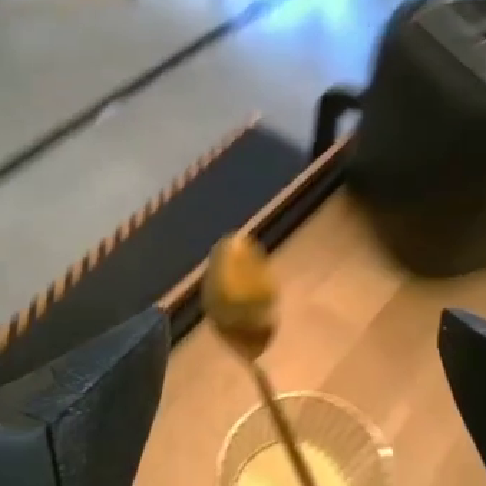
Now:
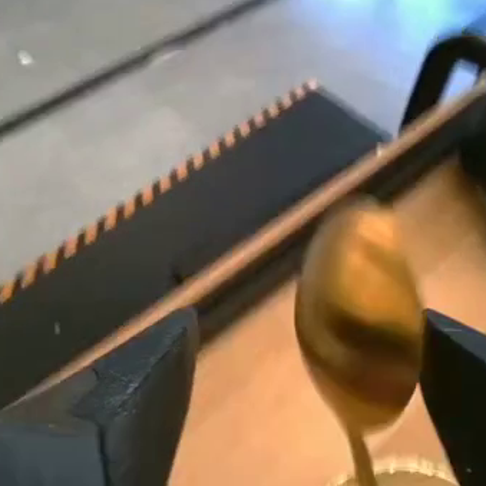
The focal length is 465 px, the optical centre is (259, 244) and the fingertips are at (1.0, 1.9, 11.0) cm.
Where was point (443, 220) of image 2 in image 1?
[341, 234]
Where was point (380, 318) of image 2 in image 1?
[248, 299]
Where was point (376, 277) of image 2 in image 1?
[243, 275]
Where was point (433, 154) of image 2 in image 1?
[324, 187]
